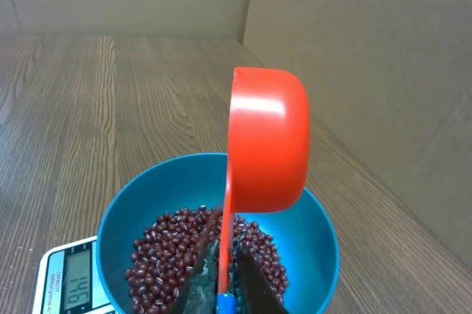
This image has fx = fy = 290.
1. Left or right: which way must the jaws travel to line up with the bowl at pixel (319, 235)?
right
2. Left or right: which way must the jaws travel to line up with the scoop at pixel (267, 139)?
right
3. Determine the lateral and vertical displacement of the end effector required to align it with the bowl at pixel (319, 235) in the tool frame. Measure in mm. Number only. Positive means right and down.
(66, 78)
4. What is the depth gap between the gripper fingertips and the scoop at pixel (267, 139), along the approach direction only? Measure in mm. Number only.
15
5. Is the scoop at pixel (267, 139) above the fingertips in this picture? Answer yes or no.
yes
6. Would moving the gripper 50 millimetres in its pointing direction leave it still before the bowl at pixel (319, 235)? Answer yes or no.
yes
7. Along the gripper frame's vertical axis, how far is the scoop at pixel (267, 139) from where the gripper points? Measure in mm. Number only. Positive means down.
-38
